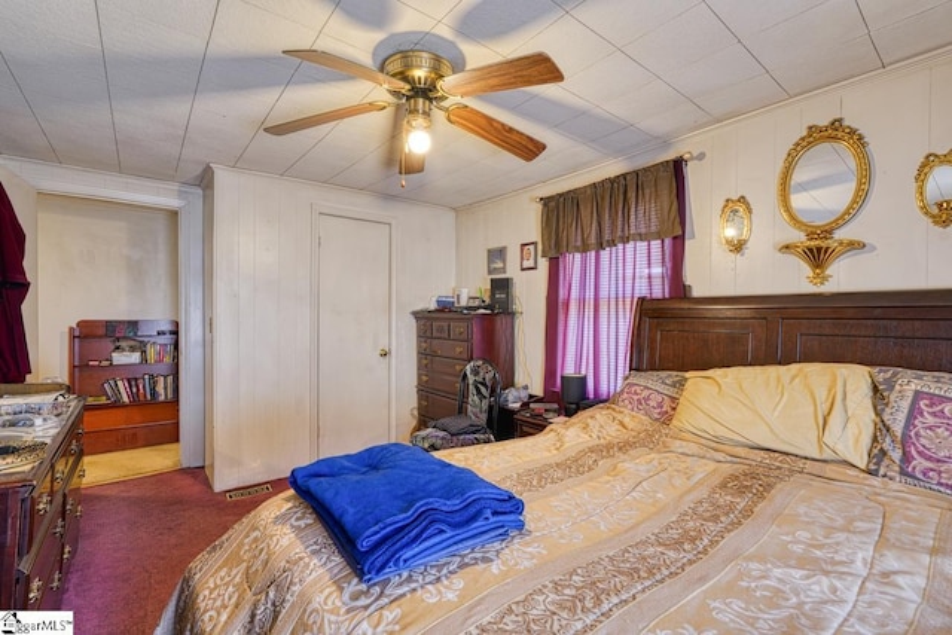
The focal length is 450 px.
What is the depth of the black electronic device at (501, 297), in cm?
373.6
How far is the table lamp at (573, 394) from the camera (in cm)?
293.4
